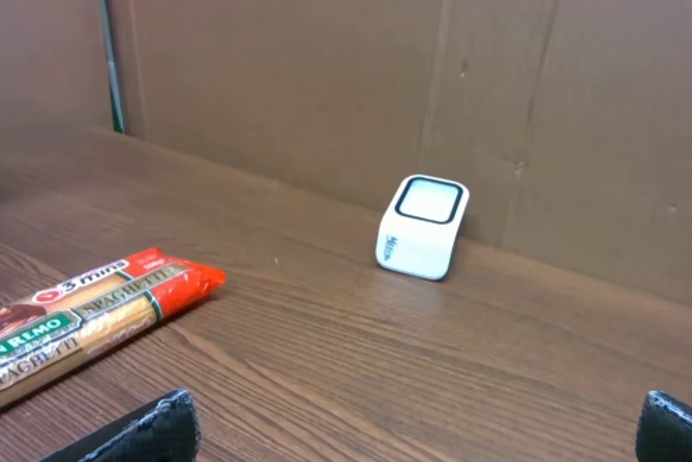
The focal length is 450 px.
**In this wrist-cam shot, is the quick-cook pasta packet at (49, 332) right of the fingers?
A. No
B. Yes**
A

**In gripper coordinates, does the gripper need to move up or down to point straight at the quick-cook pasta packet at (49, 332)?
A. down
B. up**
A

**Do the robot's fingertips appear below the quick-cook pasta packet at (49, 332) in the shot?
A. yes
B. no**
A

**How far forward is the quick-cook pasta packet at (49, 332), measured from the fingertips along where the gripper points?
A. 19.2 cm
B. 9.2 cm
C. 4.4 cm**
A

